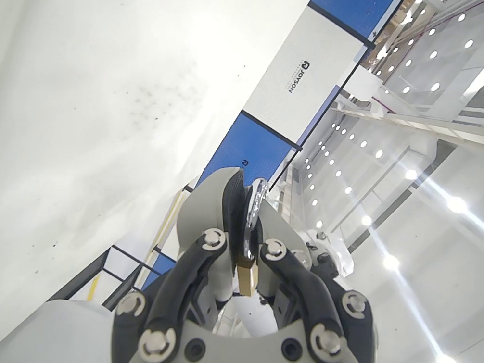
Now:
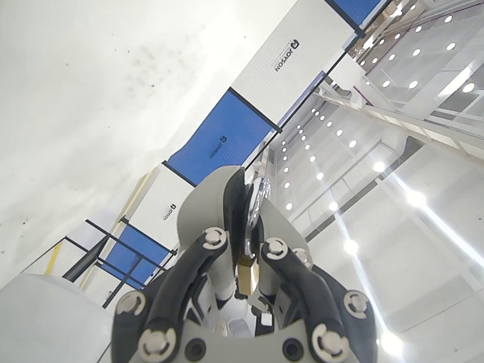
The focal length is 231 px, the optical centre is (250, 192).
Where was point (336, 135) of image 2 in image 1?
[360, 147]
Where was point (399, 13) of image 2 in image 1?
[409, 19]
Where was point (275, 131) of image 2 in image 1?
[296, 149]
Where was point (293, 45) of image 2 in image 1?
[304, 66]
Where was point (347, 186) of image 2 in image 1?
[379, 198]
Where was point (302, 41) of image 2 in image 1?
[312, 61]
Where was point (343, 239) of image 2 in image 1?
[381, 255]
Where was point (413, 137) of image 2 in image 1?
[443, 140]
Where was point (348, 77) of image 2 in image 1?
[365, 88]
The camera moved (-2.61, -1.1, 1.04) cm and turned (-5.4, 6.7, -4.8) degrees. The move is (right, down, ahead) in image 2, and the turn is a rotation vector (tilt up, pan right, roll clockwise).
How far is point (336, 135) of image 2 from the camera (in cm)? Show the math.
In image 1: (360, 147)
Lens distortion: small
Without the rotation = (360, 147) rotated by (5.4, -6.7, 4.8) degrees = (334, 135)
Shift in x = 334 - 336 = -2 px, too small to triangulate
Depth: about 1079.8 cm
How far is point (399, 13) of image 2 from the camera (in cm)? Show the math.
In image 1: (409, 19)
Lens distortion: too large to triangulate
Depth: about 1012.9 cm
